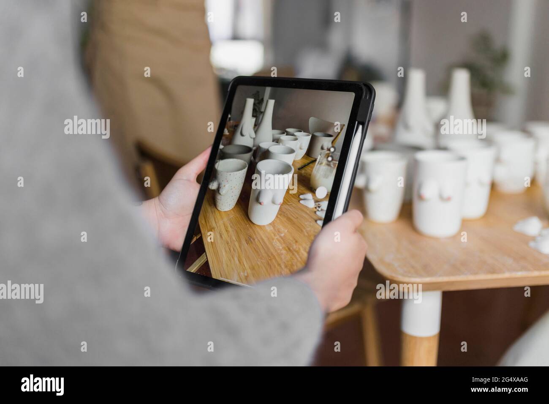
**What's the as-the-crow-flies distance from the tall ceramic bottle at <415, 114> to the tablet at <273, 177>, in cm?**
Approx. 56.0 cm

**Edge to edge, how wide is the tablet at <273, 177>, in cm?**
Approx. 16.9 cm

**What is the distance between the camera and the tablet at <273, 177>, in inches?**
Approx. 30.4 in

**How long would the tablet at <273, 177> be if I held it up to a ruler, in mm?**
Approx. 284 mm

